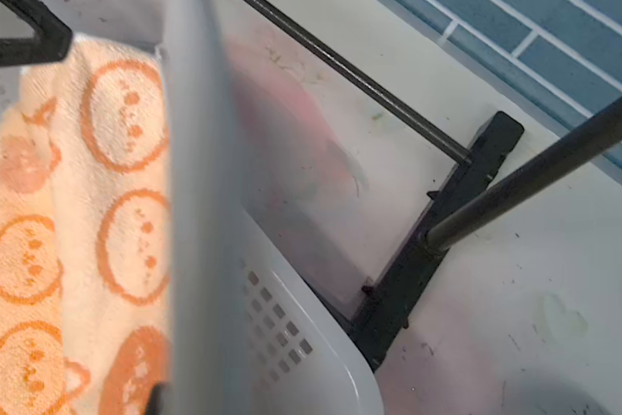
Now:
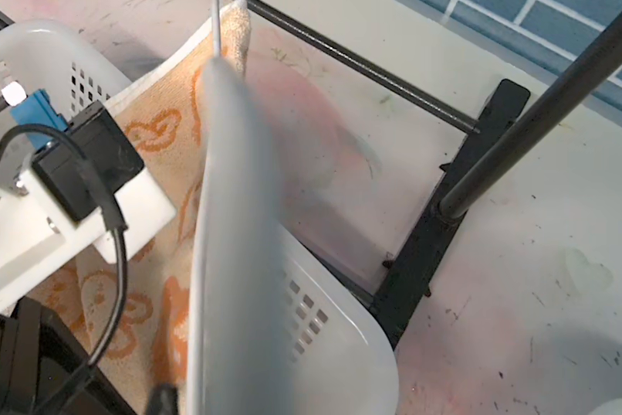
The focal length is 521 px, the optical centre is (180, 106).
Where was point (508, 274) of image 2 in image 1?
[486, 313]
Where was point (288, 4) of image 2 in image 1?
[286, 3]
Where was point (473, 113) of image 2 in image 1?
[465, 143]
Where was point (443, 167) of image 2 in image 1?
[430, 194]
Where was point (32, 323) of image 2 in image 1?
moved
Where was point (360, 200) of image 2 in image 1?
[344, 219]
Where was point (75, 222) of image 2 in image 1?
moved
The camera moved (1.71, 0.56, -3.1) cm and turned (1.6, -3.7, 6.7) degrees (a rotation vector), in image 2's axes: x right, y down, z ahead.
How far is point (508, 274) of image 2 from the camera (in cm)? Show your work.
Match in image 1: (486, 313)
Lens distortion: small, but non-square pixels can throw off triangulation
Estimated depth ≈ 40.2 cm
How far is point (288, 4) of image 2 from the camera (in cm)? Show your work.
Match in image 1: (286, 3)
Lens distortion: small, but non-square pixels can throw off triangulation
Estimated depth ≈ 56.9 cm
